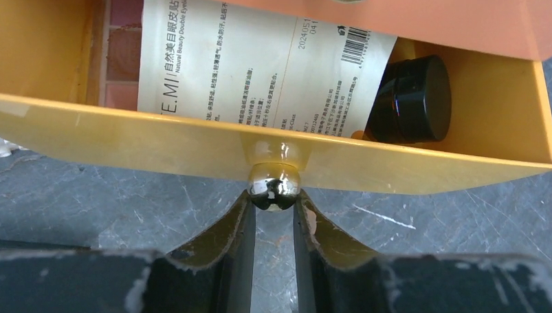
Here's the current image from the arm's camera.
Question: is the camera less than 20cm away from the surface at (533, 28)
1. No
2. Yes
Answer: 2. Yes

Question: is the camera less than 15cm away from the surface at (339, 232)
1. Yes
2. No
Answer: 1. Yes

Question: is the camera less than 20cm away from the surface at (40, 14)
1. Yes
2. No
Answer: 1. Yes

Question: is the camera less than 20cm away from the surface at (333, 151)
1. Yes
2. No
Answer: 1. Yes

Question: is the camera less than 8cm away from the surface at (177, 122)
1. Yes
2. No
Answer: 2. No

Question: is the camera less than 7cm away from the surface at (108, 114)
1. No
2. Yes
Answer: 1. No

